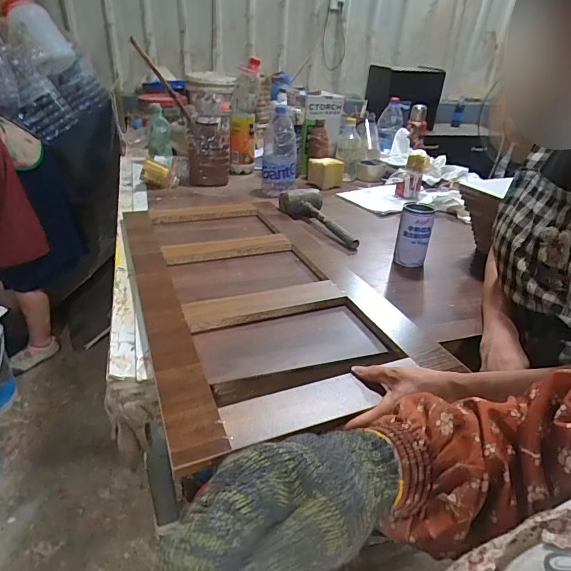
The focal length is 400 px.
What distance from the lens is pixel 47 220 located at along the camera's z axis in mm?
1471

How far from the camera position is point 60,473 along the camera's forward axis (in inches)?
49.77

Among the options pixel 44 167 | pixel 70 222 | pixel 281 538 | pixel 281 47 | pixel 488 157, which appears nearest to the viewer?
pixel 281 538

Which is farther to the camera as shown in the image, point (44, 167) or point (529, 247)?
point (44, 167)

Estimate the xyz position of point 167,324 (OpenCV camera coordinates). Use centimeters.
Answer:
(-17.2, 5.7, 58.2)

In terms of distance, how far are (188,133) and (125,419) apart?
33.77 inches

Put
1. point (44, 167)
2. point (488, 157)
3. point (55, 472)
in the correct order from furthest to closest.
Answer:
point (488, 157) → point (44, 167) → point (55, 472)

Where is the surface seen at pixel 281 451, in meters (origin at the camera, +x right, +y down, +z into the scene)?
(-0.002, 0.080, 0.193)

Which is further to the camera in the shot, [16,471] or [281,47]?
[281,47]

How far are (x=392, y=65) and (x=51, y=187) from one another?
1755 millimetres

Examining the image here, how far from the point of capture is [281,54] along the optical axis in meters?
2.198

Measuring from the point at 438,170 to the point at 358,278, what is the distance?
2.587 feet

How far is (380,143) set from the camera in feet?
4.515

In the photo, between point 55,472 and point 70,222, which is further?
point 70,222

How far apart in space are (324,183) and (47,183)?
1.007 meters

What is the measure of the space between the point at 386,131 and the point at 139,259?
3.429 ft

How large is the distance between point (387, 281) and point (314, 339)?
24.5 centimetres

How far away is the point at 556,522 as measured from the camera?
19.4cm

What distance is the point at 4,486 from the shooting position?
1178 millimetres

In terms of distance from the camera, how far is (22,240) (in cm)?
130.4

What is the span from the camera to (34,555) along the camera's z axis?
1.042 m

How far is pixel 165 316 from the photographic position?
1.964ft

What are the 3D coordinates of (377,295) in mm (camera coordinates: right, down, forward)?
(161, 18, 694)
